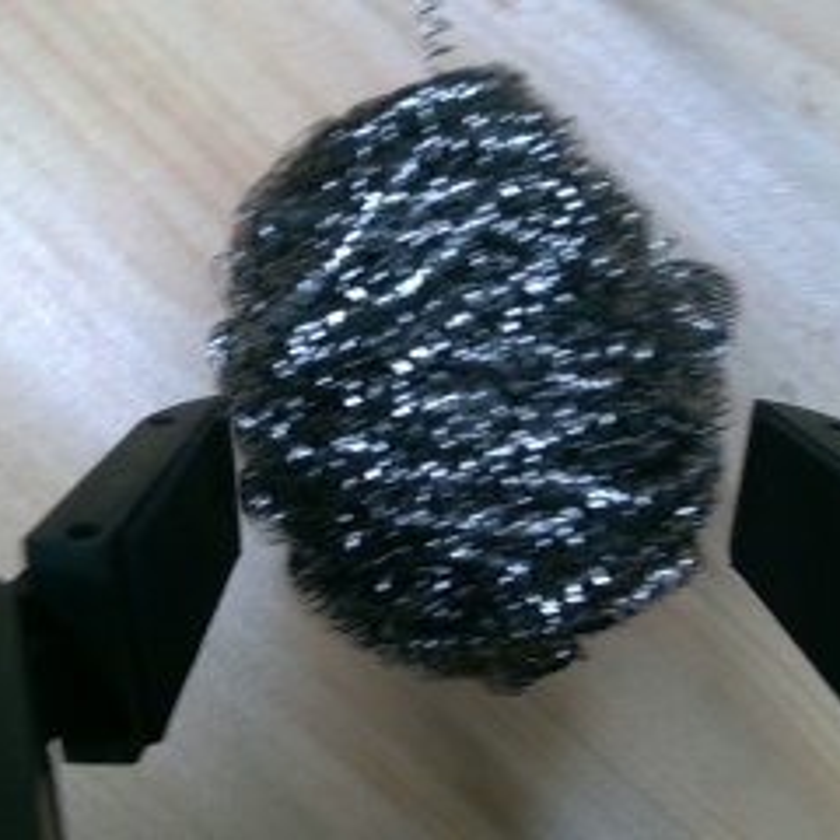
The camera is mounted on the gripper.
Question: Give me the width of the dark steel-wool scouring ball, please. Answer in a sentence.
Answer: A gripper closing on the dark steel-wool scouring ball needs an opening of about 6 centimetres.

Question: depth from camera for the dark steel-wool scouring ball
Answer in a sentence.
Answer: The dark steel-wool scouring ball has a depth from the camera of 7 centimetres.

